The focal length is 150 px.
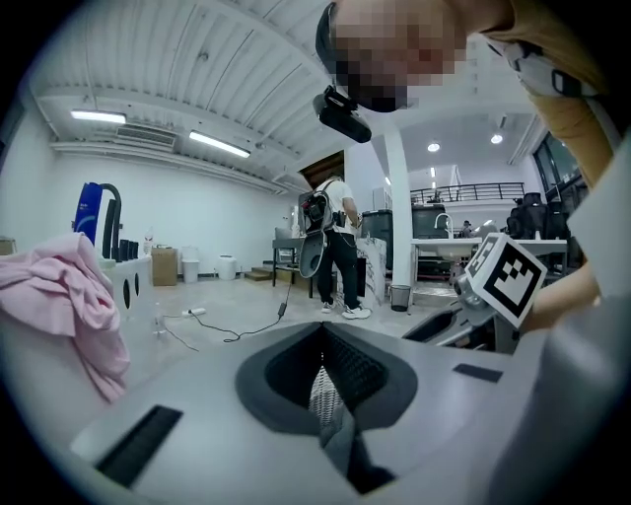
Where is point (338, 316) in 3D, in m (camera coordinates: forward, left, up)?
(1.459, -0.195, -0.670)

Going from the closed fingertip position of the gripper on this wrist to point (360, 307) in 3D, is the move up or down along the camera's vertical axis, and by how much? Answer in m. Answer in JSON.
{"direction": "down", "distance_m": 0.537}

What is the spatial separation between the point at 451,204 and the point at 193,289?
9283 mm

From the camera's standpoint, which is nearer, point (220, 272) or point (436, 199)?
point (220, 272)

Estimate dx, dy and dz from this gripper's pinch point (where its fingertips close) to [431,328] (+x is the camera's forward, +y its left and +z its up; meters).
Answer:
(0.061, -0.153, -0.059)

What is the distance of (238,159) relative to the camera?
2990mm

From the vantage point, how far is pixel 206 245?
2973 mm

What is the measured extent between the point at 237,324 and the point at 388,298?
1.968 m

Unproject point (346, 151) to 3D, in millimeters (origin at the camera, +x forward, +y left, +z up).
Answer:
(2558, -519, 1946)

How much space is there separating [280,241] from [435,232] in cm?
237.6

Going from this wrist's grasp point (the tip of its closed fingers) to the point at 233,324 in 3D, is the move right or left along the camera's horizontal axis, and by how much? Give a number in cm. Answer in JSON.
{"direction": "left", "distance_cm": 75.5}

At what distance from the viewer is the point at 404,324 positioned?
48.53 inches

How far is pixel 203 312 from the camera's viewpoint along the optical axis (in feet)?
3.940

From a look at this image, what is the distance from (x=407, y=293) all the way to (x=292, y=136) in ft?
10.728

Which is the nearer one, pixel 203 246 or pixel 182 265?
pixel 182 265

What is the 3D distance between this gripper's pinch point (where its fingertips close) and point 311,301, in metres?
1.910

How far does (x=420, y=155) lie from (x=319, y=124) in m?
5.245

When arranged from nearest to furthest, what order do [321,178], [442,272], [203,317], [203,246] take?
1. [203,317]
2. [442,272]
3. [203,246]
4. [321,178]

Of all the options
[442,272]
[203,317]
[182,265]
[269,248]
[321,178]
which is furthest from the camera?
[269,248]

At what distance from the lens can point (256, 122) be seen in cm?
200.9

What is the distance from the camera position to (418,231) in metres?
1.842

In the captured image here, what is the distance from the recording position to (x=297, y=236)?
231.4 cm

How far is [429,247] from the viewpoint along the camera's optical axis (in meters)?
1.418

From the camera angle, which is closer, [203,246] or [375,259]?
[375,259]

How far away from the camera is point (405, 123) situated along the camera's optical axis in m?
1.706

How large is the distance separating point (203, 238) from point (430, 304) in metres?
4.447

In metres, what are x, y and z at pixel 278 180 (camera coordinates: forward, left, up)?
(3.798, 1.136, 1.969)
